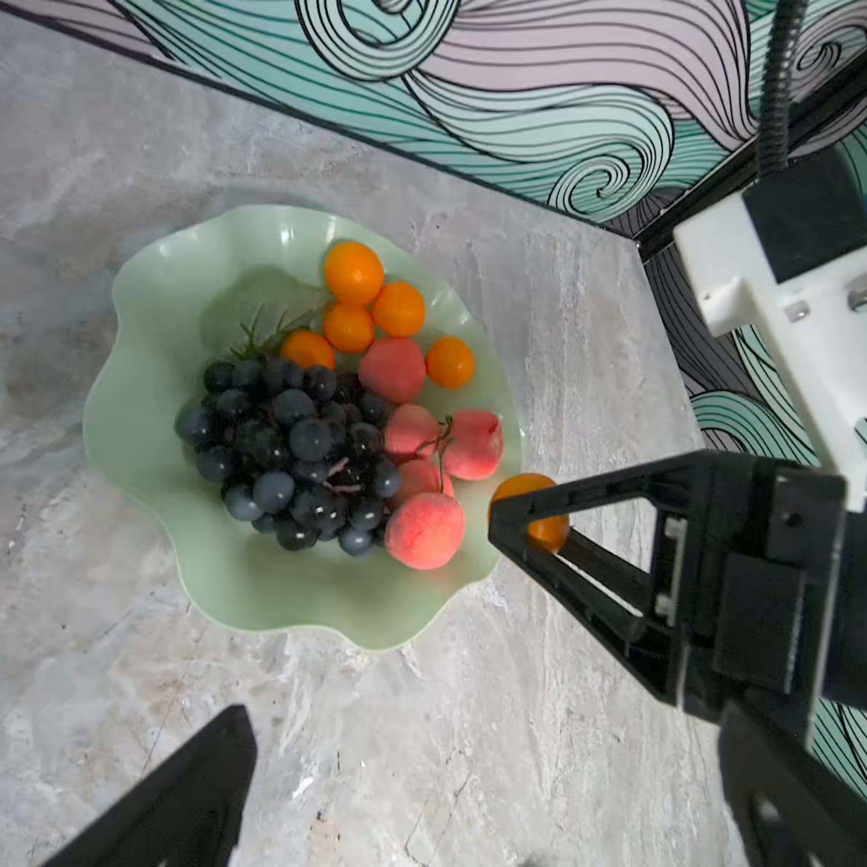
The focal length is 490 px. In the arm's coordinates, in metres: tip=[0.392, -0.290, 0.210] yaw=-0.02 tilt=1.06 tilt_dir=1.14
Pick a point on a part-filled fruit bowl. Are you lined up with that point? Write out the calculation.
Part-filled fruit bowl: at (304, 420)
Going straight down, the gripper lands at: (249, 715)
Error right in the picture ≈ -0.015 m, after correcting for the viewing angle (in raw pixels, the point is right of the landing spot)
Error up in the picture ≈ 0.113 m
Picture right, in the arm's axes = (cos(yaw), sin(yaw)) = (cos(-0.02), sin(-0.02)) = (1.000, -0.020)
Picture up, in the arm's axes = (-sin(yaw), cos(yaw)) = (0.020, 1.000)
Move = error right * picture right + error up * picture up = -0.015 * (1.000, -0.020) + 0.113 * (0.020, 1.000) = (-0.013, 0.113) m
New position = tip + move = (0.392, -0.290) + (-0.013, 0.113) = (0.379, -0.177) m
Distance to move = sqrt((-0.013)^2 + 0.113^2) = 0.114 m
Lined up (within 0.02 m)? 0.114 >= 0.02, so no
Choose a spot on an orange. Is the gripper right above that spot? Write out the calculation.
Orange: at (352, 269)
Going straight down, the gripper lands at: (249, 715)
Error right in the picture ≈ -0.002 m
Error up in the picture ≈ 0.210 m
Picture right, in the arm's axes = (cos(yaw), sin(yaw)) = (cos(-0.02), sin(-0.02)) = (1.000, -0.020)
Picture up, in the arm's axes = (-sin(yaw), cos(yaw)) = (0.020, 1.000)
Move = error right * picture right + error up * picture up = -0.002 * (1.000, -0.020) + 0.210 * (0.020, 1.000) = (0.002, 0.210) m
New position = tip + move = (0.392, -0.290) + (0.002, 0.210) = (0.394, -0.080) m
Distance to move = sqrt(0.002^2 + 0.210^2) = 0.210 m
Lined up (within 0.02 m)? 0.210 >= 0.02, so no
